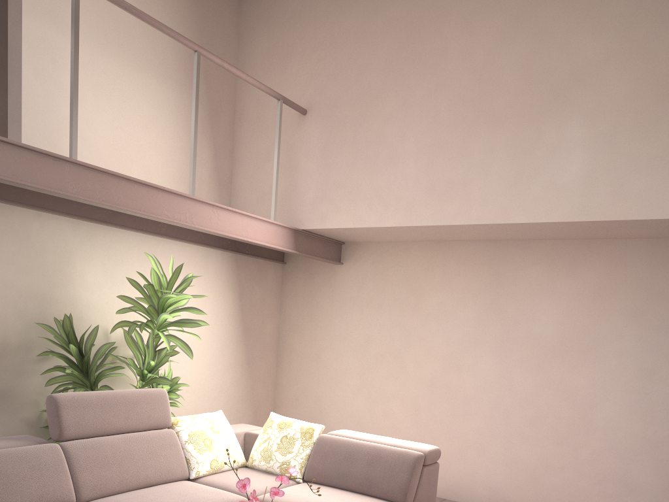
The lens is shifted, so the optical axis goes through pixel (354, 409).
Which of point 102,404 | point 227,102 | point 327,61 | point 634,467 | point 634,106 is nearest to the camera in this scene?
point 102,404

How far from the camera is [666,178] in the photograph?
3598 millimetres

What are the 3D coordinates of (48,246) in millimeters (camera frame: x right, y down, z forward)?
(-2052, -1090, 3972)

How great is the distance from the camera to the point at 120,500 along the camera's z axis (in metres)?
3.25

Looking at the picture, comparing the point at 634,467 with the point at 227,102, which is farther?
the point at 227,102

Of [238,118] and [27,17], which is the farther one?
[238,118]

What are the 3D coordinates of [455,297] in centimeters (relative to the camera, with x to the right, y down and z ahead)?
(87, -96, 508)

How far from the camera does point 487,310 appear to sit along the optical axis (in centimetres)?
494

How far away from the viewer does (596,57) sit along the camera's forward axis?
12.3 feet

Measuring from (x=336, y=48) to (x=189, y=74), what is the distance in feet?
4.02

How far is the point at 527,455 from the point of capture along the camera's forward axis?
4849 millimetres

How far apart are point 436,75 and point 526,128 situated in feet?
2.74

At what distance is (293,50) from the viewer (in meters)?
4.97

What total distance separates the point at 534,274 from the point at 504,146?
3.44ft

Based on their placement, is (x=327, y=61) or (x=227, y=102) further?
(x=227, y=102)

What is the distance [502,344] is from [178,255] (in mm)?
2780

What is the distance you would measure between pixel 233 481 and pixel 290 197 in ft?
8.60

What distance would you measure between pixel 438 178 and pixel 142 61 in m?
2.41

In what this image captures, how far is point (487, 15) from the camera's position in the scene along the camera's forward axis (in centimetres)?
410

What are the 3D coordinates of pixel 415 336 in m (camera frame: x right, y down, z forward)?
(0.55, -0.65, 5.31)

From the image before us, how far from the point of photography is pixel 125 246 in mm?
4469

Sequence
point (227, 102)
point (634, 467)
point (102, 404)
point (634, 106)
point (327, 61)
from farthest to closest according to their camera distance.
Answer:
point (227, 102)
point (327, 61)
point (634, 467)
point (634, 106)
point (102, 404)

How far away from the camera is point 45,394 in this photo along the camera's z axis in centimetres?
409
